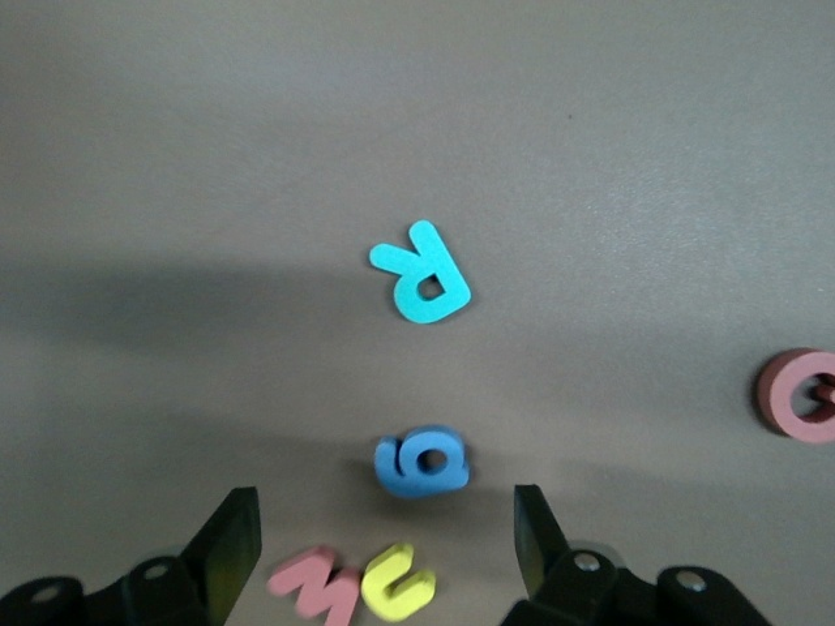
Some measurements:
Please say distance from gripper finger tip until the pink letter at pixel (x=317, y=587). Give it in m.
approx 0.061 m
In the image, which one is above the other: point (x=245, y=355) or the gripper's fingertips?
Point (x=245, y=355) appears above the gripper's fingertips in the image.
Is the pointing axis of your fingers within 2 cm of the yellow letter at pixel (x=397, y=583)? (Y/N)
N
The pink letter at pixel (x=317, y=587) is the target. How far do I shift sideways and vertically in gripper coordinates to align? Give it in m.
It's 0.028 m left and 0.048 m down.
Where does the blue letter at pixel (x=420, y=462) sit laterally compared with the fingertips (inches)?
I'd say 0.4 in right.
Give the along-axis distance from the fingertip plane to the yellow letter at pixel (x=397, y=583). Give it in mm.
Approximately 28 mm.
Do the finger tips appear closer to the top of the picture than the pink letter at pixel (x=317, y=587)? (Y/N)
Y.
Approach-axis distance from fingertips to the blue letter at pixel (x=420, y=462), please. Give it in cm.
About 2.8 cm.
